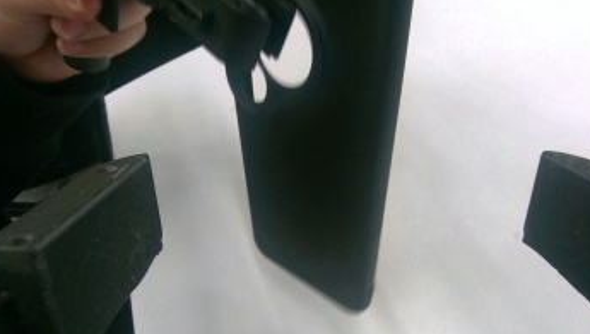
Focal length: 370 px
the point at (236, 276) distance to camera ... 26.1 cm
the point at (501, 220) depth value ... 22.9 cm
the point at (153, 326) depth (from camera) ... 25.7 cm
dist the point at (448, 110) to the point at (508, 64) ... 7.4 cm
nearer of the point at (342, 233) and the point at (428, 21) ... the point at (342, 233)
the point at (448, 110) distance from viewpoint ... 30.0 cm
the point at (342, 233)–the point at (428, 21) distance ... 31.1 cm
real distance the point at (501, 220) to the point at (236, 276) ... 18.1 cm
